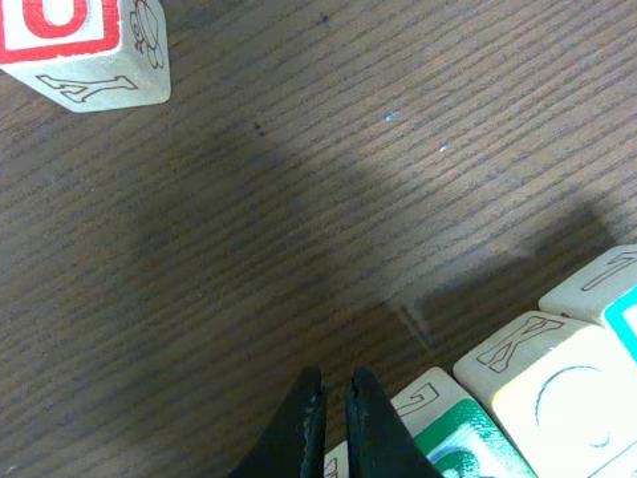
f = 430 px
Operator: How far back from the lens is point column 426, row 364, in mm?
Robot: 119 mm
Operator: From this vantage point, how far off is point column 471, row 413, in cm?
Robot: 8.8 cm
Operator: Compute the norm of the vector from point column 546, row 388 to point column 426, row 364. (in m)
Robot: 0.036 m
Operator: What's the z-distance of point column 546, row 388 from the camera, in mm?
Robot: 87 mm
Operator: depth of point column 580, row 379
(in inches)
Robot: 3.4 in
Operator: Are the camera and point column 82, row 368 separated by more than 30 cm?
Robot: no
